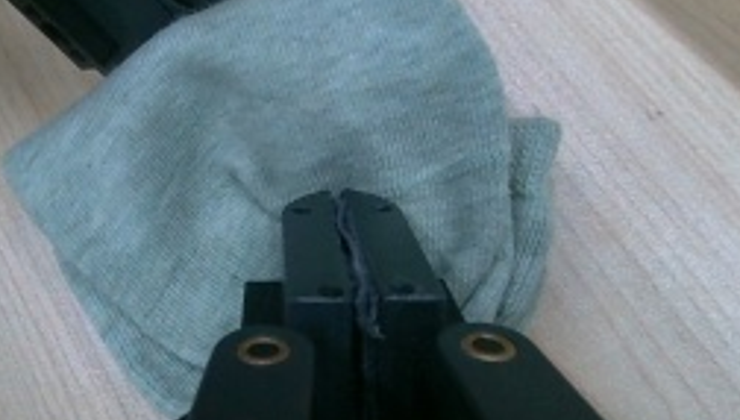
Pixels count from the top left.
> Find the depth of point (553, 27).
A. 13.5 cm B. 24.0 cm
A
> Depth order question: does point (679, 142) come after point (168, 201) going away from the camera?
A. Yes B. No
A
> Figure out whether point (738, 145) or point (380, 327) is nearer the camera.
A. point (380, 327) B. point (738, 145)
A
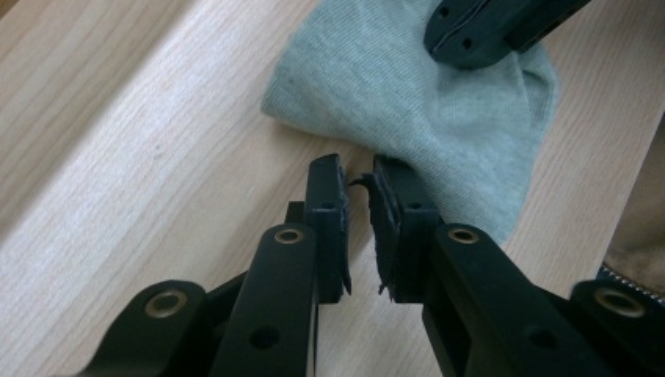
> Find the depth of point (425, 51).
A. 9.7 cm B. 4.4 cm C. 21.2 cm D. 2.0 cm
A
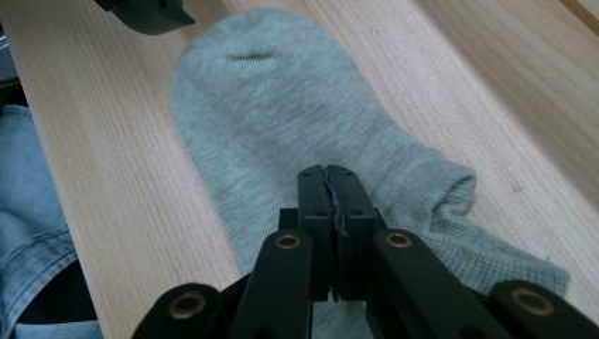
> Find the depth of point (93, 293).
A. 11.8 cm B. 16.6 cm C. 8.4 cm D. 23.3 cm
A
